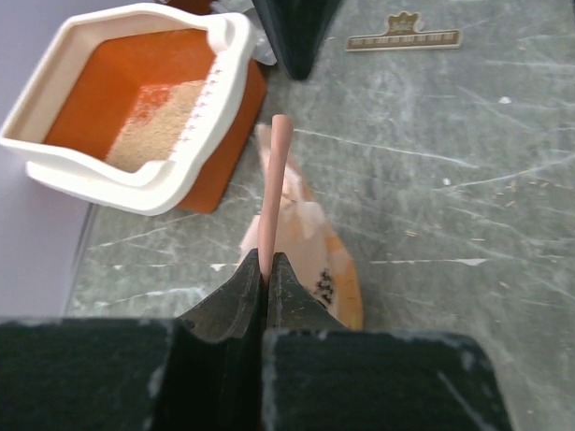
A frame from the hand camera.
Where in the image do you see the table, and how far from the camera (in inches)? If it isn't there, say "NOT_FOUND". (474, 224), 14.0 inches
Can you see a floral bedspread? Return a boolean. false
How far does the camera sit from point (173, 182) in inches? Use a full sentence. Point (173, 182) sits 16.1 inches from the camera.
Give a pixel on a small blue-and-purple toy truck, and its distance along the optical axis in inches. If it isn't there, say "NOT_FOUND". NOT_FOUND
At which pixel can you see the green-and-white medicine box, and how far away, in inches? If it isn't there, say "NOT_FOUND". NOT_FOUND
